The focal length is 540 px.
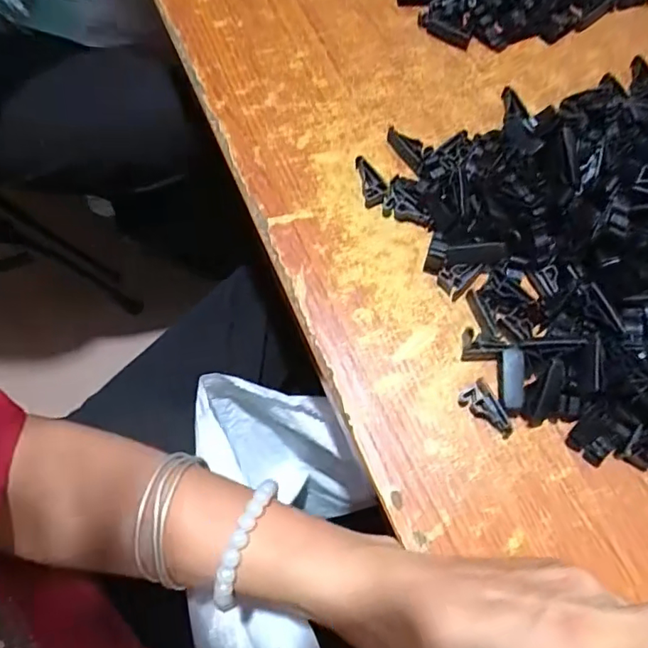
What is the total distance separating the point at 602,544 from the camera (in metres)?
0.26

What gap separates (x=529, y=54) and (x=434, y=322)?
20.4 cm

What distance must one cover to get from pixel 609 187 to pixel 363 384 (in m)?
0.16

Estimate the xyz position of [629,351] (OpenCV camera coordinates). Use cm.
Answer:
(15.2, 1.4, 26.9)

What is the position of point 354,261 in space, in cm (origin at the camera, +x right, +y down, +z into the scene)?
(1.8, -3.5, 30.6)

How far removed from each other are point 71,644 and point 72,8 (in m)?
0.59

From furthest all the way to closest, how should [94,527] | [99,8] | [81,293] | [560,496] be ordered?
[81,293] > [99,8] > [560,496] > [94,527]

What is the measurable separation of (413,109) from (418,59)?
0.04 meters

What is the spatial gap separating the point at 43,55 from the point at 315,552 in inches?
19.67

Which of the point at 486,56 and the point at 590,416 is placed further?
the point at 486,56

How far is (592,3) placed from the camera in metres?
0.36

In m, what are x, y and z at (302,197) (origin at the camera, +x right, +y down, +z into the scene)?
(-0.013, -0.074, 0.318)

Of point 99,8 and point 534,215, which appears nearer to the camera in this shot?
point 534,215

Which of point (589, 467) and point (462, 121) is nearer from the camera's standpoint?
point (589, 467)

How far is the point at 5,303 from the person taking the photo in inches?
30.61

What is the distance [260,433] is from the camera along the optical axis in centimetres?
40.5

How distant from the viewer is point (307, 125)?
336 mm

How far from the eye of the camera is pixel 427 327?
292 mm

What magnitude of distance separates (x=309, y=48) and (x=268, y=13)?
0.04 m

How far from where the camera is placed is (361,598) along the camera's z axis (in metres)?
0.21

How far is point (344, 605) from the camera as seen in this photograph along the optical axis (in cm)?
21.1

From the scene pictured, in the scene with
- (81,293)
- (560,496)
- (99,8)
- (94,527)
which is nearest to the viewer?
(94,527)

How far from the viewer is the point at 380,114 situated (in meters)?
0.34
